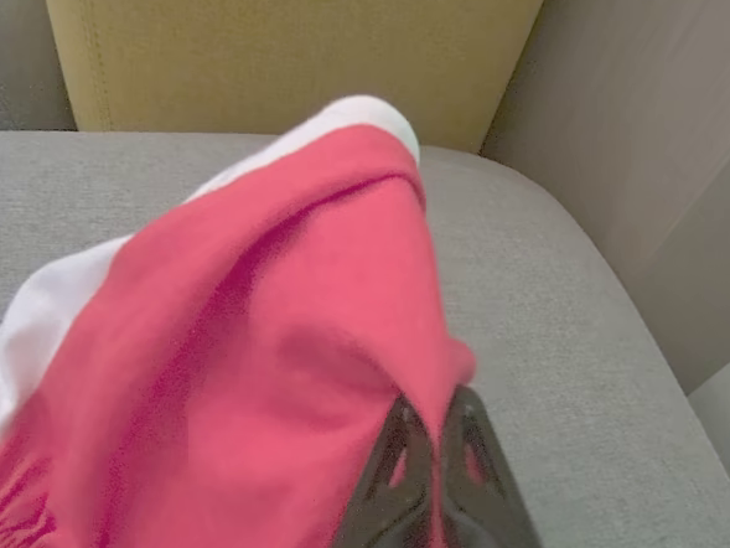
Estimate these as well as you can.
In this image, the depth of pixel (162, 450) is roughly 140 mm.
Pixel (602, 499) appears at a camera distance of 227 mm.
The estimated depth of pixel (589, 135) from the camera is 428 mm.
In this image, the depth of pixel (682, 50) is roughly 354 mm.
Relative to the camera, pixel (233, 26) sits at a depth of 367 mm.
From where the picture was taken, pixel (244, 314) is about 134 mm away.
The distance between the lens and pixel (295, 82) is 397 mm.
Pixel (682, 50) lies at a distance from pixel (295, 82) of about 229 mm.
